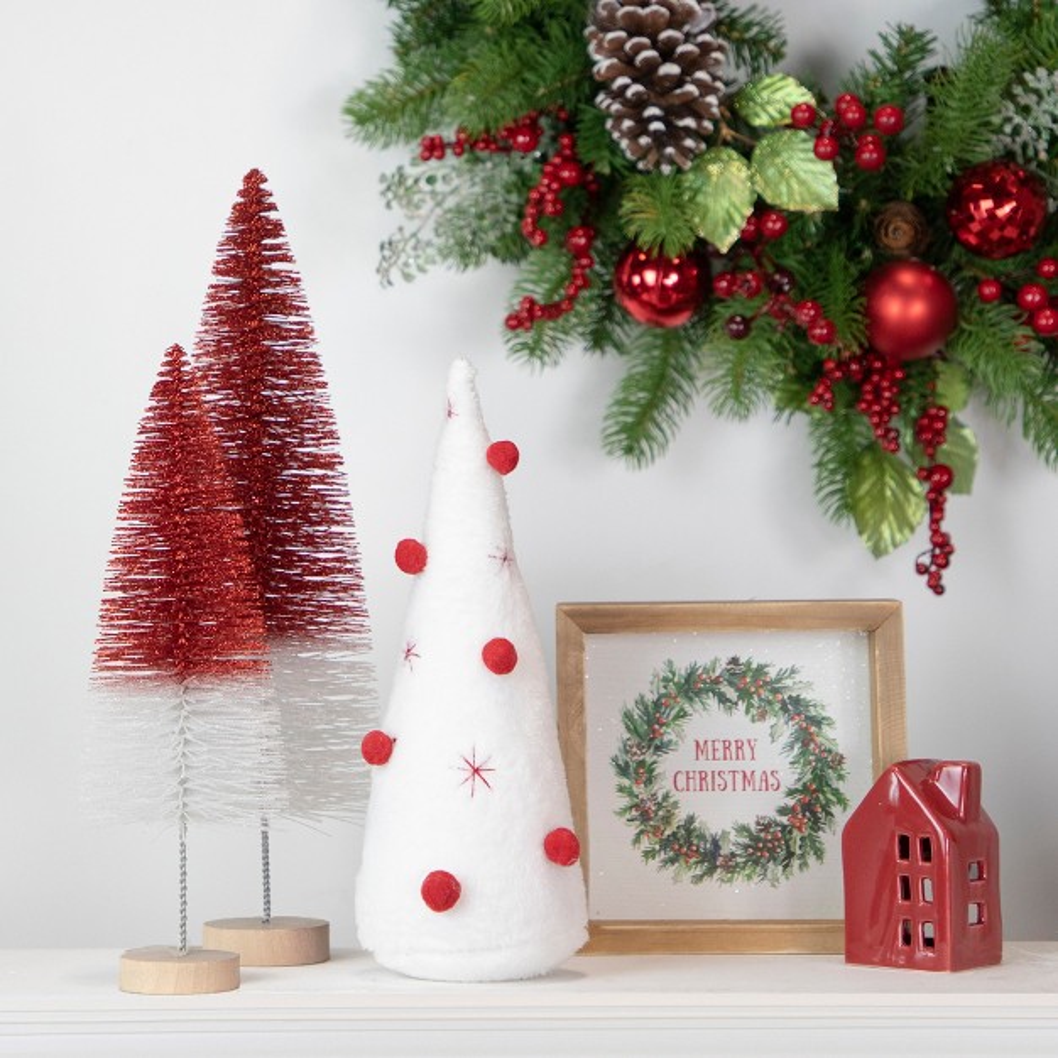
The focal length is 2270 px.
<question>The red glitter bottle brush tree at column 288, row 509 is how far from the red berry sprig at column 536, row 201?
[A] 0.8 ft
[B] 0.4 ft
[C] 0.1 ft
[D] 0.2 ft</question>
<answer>[A] 0.8 ft</answer>
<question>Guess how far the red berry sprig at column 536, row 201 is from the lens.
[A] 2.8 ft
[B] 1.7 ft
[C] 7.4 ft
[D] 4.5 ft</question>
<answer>[D] 4.5 ft</answer>
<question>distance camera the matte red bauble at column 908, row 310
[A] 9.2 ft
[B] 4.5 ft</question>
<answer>[B] 4.5 ft</answer>
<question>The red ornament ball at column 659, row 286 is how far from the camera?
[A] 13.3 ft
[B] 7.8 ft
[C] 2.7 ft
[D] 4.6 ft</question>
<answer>[D] 4.6 ft</answer>
